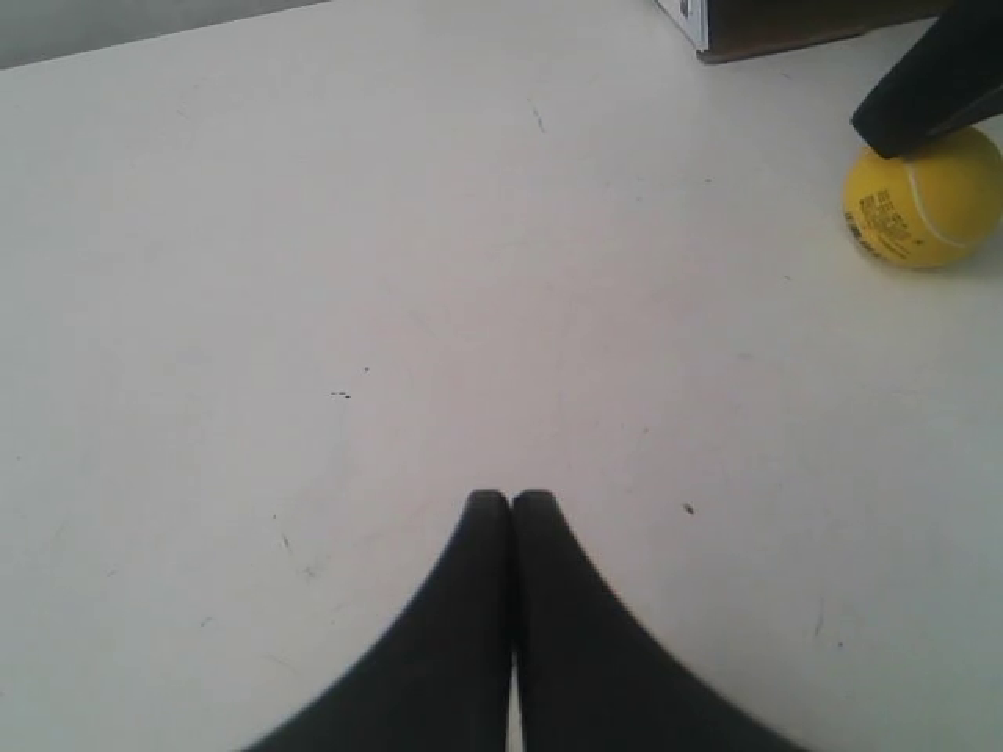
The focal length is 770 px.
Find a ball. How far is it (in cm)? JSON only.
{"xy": [922, 198], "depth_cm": 28.6}
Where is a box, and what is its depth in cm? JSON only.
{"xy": [782, 24], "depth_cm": 44.8}
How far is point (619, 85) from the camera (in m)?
0.447
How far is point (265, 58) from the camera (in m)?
0.540
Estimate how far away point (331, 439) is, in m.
0.280
